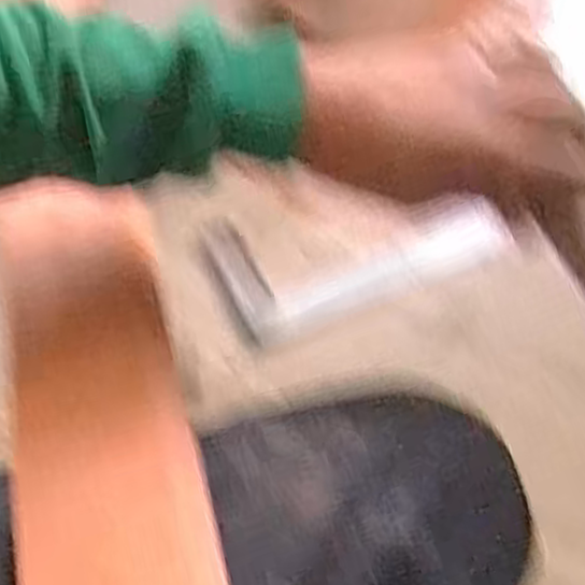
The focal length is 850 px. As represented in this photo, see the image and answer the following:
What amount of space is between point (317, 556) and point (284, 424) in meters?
0.08

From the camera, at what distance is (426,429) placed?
1.377 ft

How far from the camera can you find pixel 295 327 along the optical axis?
600mm

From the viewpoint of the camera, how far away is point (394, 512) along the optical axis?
1.250 feet

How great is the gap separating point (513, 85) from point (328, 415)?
186 millimetres

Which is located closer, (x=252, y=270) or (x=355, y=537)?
(x=355, y=537)

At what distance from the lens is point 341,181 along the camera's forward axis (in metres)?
0.46

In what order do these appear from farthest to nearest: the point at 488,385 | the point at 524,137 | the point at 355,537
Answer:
1. the point at 488,385
2. the point at 524,137
3. the point at 355,537

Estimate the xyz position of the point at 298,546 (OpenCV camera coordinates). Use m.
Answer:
(0.003, 0.111, 0.366)

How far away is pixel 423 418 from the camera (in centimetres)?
42.6

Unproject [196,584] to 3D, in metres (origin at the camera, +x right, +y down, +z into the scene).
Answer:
(-0.040, 0.122, 0.351)

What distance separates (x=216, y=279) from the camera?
2.014 ft

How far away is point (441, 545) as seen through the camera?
1.245 feet

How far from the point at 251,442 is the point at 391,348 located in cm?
20.4

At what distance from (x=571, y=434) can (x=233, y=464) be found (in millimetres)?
238

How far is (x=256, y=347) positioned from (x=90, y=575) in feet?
0.84

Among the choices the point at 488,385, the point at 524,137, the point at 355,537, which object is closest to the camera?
the point at 355,537

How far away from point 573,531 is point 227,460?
240 millimetres

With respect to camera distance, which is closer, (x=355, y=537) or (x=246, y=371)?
(x=355, y=537)

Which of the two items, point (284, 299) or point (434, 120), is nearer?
point (434, 120)

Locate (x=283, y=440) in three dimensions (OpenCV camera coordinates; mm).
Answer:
(-4, 71, 406)

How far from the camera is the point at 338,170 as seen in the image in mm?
448

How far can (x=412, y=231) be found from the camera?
0.63 metres
